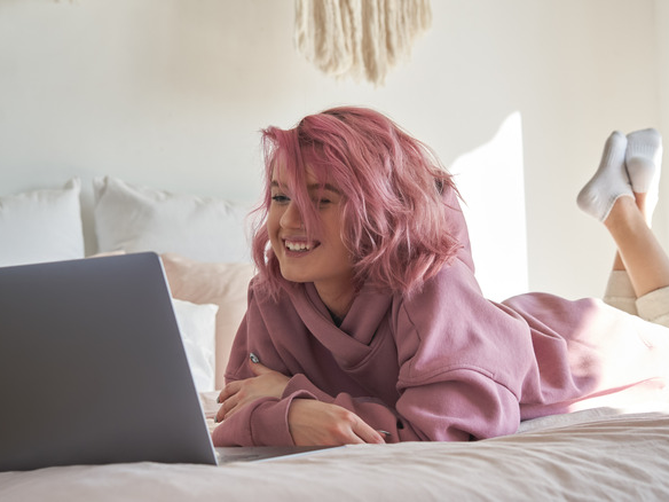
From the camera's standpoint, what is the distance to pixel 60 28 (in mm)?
2572

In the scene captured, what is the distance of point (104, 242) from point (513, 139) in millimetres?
1508

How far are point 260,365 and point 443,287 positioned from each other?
0.37m

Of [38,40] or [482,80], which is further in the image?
[482,80]

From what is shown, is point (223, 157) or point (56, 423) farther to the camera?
point (223, 157)

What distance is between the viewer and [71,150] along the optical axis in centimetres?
258

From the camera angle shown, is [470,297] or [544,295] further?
[544,295]

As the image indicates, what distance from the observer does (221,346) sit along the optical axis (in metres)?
2.20

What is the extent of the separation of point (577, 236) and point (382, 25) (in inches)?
45.4

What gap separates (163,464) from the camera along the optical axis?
2.80 ft

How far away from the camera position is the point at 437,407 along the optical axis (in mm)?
1162

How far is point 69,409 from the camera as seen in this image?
34.8 inches

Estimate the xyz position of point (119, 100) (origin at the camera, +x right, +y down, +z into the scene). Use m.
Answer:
(-0.64, -0.45, 2.64)

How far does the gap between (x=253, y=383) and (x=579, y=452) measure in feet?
2.03

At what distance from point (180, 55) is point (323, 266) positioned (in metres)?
1.61

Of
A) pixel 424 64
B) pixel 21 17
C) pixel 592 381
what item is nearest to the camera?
pixel 592 381

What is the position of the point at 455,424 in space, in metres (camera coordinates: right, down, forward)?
(0.16, 0.23, 1.15)

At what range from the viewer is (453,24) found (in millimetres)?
3111

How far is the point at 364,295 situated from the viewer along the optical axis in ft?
4.32

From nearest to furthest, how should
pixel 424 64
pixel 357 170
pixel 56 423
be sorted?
1. pixel 56 423
2. pixel 357 170
3. pixel 424 64

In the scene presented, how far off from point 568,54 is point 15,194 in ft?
6.62

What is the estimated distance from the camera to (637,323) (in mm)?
1800

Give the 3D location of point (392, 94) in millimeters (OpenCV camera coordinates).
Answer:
(198, -534, 3008)
